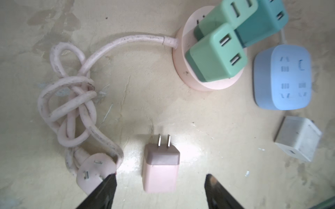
[request] how far should the hand go to the side and up or down to be in front of the round pink power strip at column 181, row 66
[reply] Correction is 0.028 metres right and 0.057 metres up.
[request] What vertical jog, in the gripper frame, puts the fingertips in line with the plug at column 160, row 172?
[reply] Approximately 0.043 metres down.
[request] Tell me the along-axis distance from the gripper's tips to the plug at column 160, row 172.
[reply] That'd be 0.026 metres.
[request] Compute the distance along the gripper's forward axis from the finger tips to the round pink power strip at column 181, row 66.
[reply] Roughly 0.092 metres ahead of the tips.
[request] Distance from the end of the fingers to the white cube charger at column 297, row 139, please.
[reply] Around 0.252 metres, I'd say.
[request] Tell me the sideways distance I'd have to cover to line up with the plug at column 160, row 172.
[reply] Estimate: 0.001 metres right.
